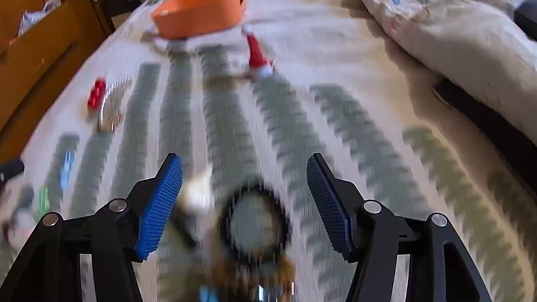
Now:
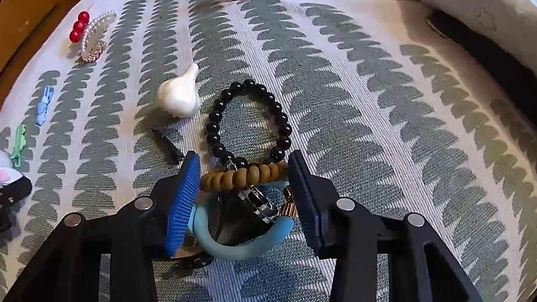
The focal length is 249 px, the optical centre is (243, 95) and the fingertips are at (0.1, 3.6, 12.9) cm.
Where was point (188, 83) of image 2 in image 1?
[203, 187]
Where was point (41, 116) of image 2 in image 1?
[64, 181]
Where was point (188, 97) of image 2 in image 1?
[203, 201]
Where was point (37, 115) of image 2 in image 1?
[60, 180]
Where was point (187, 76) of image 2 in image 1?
[202, 179]
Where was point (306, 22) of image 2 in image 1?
[314, 110]
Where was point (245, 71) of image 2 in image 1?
[255, 166]
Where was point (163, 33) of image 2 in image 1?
[178, 110]
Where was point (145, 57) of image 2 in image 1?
[161, 136]
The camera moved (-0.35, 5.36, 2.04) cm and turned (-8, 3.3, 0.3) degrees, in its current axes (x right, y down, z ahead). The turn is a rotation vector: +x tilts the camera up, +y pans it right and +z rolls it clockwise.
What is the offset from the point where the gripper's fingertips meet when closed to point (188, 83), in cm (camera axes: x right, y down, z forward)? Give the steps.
Match in image 1: (203, 187)
Lens distortion: too large to triangulate
Depth by eye: about 17.3 cm
Right of the camera = (x - centre x) * depth / focal length = (188 - 243) * 17.3 / 249 = -3.8 cm
Down from the camera = (y - centre y) * depth / focal length = (83 - 95) * 17.3 / 249 = -0.8 cm
From the fingertips = (right, down, depth) - fingertips = (-3.8, -0.8, 17.3) - (0.1, 3.6, 12.9) = (-3.9, -4.4, 4.4) cm
Would the fingertips close on that exact spot? no
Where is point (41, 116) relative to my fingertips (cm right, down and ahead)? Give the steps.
Match in image 1: (64, 181)
Lens distortion: too large to triangulate
Depth by eye: about 22.4 cm
Right of the camera: about -24.1 cm
Down from the camera: about 2.5 cm
From the fingertips = (right, down, depth) - fingertips = (-24.1, 2.5, 22.4) - (0.1, 3.6, 12.9) = (-24.2, -1.1, 9.5) cm
Would the fingertips close on that exact spot? no
